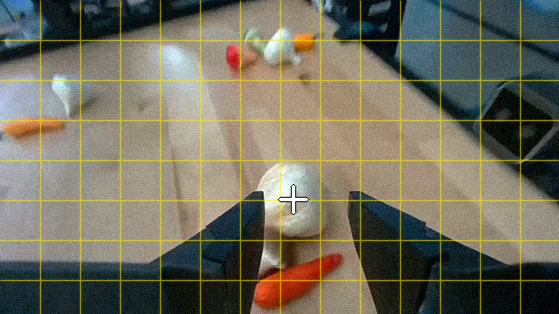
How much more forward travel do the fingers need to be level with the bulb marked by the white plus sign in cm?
4.1 cm
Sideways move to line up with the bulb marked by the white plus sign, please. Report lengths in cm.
0.4 cm to the left
